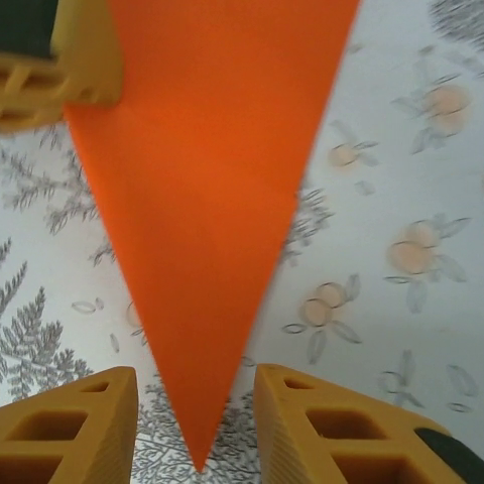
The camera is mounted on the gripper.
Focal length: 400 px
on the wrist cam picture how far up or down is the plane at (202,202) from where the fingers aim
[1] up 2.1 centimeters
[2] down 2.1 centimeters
[1]
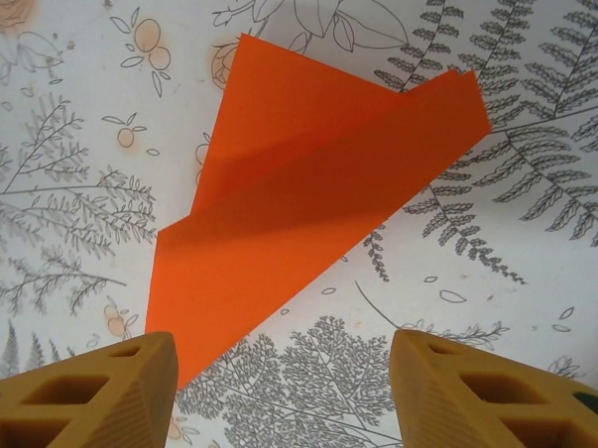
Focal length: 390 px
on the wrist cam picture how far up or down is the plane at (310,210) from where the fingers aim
Up 1.7 centimeters.
